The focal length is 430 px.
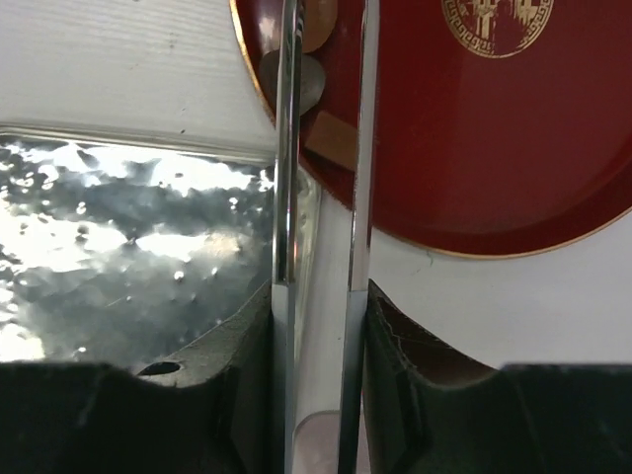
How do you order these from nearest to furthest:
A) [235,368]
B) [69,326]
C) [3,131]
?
[235,368] → [3,131] → [69,326]

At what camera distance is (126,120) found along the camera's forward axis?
22.8 cm

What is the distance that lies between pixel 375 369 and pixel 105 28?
0.220 meters

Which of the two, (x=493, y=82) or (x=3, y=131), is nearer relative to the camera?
(x=3, y=131)

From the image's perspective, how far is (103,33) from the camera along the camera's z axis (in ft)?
0.715

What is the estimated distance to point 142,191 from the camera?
0.234m

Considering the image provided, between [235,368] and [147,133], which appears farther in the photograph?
[147,133]

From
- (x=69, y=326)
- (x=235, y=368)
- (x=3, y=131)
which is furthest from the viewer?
(x=69, y=326)

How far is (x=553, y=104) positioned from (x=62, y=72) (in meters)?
0.279

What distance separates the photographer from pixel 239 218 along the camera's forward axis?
245mm

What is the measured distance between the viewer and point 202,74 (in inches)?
9.02

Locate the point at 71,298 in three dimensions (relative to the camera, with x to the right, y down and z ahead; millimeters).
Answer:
(-137, 35, 240)

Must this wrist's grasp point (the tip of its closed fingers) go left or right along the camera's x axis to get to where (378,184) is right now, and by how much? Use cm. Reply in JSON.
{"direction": "right", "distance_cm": 3.6}

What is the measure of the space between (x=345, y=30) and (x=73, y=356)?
0.785 ft

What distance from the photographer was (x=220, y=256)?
24.7cm

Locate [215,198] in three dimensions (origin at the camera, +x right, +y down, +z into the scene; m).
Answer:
(-0.056, -0.021, 0.241)

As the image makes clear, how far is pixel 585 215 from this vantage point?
265 mm

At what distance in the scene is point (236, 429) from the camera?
68 millimetres

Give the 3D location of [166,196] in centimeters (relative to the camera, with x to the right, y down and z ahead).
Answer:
(-8.2, -2.3, 23.7)

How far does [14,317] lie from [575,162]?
0.348m

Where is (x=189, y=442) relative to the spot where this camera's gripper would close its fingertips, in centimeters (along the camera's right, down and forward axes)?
(-1.8, 0.9, -9.4)

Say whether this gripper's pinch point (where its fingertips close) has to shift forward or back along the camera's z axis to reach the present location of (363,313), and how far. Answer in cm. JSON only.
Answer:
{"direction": "back", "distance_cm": 3.3}

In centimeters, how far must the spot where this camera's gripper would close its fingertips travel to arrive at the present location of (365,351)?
4.1

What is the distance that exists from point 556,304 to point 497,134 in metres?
0.127

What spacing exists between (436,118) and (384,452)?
0.691 ft

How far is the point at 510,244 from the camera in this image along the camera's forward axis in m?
0.258

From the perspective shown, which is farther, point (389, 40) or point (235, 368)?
point (389, 40)
